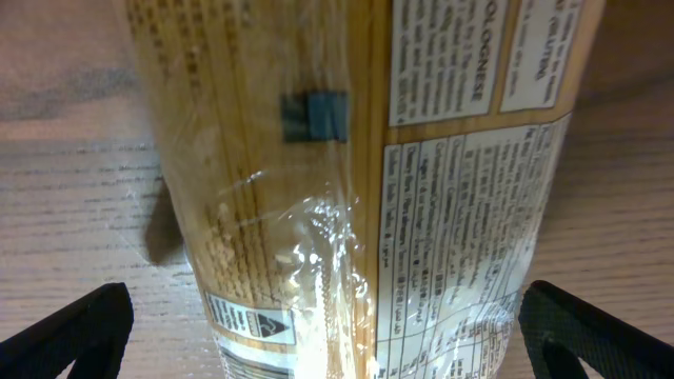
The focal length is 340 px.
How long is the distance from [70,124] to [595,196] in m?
0.14

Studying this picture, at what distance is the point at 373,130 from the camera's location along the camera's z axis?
5.4cm

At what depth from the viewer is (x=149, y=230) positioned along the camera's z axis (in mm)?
104

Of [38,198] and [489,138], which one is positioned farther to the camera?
[38,198]

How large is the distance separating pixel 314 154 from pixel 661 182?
101 millimetres

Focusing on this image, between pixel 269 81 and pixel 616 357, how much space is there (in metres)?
0.08

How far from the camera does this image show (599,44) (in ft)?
0.25

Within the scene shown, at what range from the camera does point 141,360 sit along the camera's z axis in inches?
5.25

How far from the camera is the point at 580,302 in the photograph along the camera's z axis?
78mm

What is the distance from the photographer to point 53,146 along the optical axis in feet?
0.30

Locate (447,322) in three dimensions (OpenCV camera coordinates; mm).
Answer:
(27, 32, 81)

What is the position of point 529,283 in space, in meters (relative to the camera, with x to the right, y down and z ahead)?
(0.064, 0.031, 0.111)

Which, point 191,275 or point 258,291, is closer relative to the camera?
point 258,291

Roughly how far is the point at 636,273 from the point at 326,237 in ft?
0.36

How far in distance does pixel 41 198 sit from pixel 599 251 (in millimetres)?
169

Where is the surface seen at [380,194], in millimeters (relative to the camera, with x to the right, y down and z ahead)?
(8, 1, 60)

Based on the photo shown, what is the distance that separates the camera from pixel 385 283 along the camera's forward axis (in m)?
0.07

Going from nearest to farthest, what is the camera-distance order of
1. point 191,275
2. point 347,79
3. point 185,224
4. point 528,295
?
1. point 347,79
2. point 185,224
3. point 528,295
4. point 191,275

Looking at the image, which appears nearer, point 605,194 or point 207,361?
point 605,194

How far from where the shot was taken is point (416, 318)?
7.7cm

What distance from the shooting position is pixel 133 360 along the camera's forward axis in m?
0.13

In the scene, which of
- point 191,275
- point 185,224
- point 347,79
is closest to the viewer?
point 347,79
